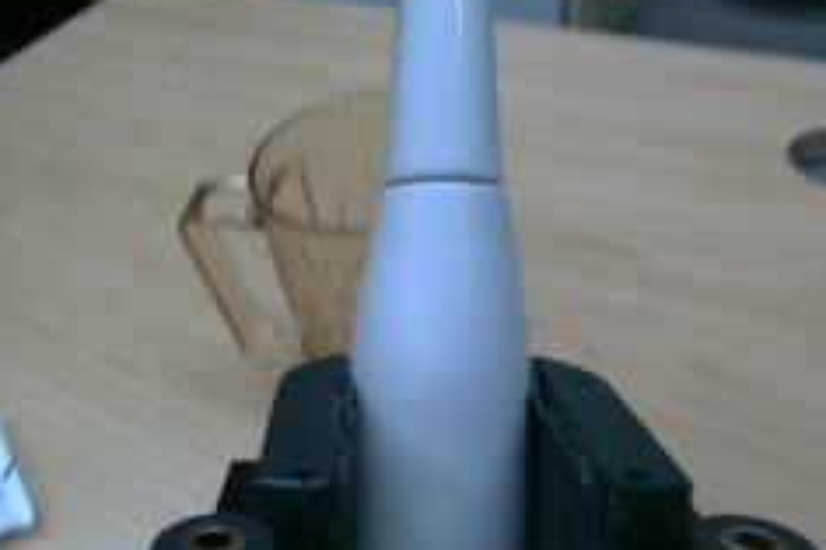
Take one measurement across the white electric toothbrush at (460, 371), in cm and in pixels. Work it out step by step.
Physical size: about 2.2 cm
Endpoints: (351, 370), (530, 372)
Size in pixels = sqrt((530 - 351)^2 + (372 - 370)^2) = 179 px
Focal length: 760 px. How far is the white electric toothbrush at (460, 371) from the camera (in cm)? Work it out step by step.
Depth = focal length * physical size / size in pixels = 760 * 2.2 / 179 = 9.3 cm
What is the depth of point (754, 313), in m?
0.301
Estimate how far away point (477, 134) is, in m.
0.093
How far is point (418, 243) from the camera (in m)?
0.091
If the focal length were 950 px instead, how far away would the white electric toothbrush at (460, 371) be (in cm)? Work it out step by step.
Depth = focal length * physical size / size in pixels = 950 * 2.2 / 179 = 11.7 cm
